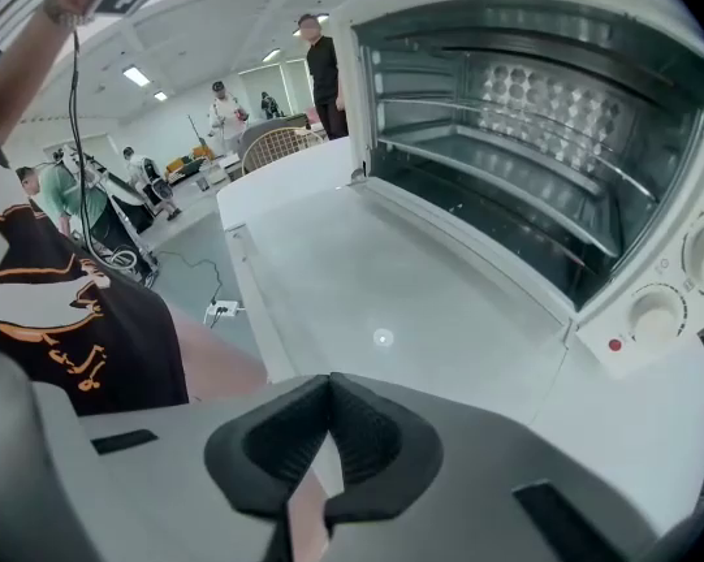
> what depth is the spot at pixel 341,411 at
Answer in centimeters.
9.0 centimeters
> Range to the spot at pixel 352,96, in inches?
8.2 inches
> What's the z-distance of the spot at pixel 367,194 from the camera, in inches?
12.1 inches
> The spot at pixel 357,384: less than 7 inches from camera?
yes
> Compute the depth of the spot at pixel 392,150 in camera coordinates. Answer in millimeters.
272 millimeters
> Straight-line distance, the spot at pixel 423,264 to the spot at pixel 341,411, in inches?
6.6 inches
